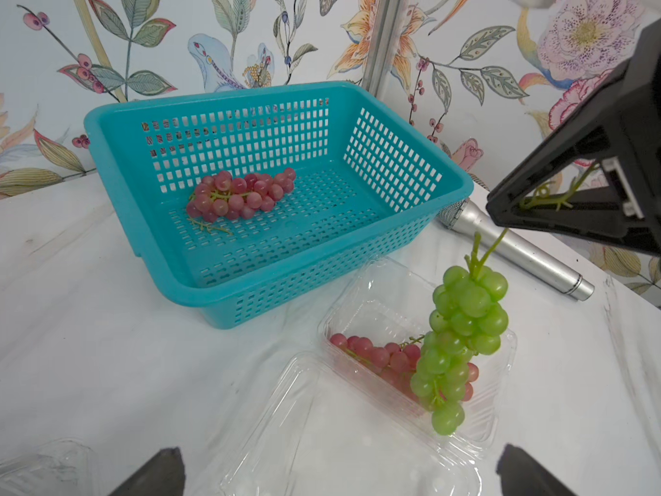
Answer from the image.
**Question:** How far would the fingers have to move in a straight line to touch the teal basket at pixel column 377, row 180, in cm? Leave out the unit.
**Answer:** 43.0

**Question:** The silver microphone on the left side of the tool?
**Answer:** nope

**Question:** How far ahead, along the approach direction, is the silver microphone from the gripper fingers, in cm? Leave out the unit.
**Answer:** 38.8

